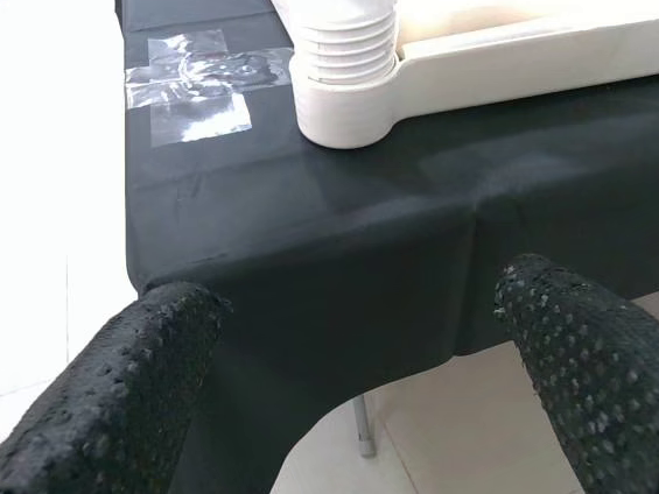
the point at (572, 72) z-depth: 29 cm
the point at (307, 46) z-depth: 22 cm
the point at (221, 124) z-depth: 30 cm
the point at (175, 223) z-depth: 25 cm
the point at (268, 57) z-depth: 36 cm
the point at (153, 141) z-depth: 29 cm
